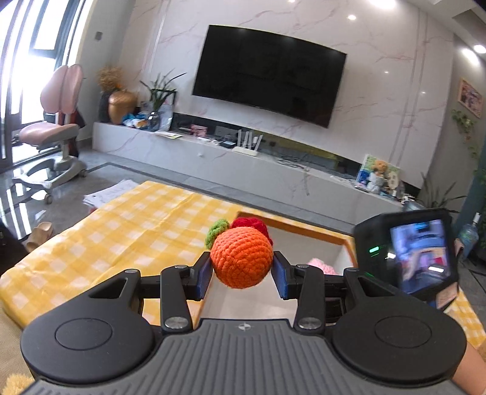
Prompt: Along the viewing direction, how far away is the whole TV near column 267, row 74?
Response: 156.1cm.

Prompt: What does the orange crochet ball near column 241, row 261 measure across?
Response: 3.5cm.

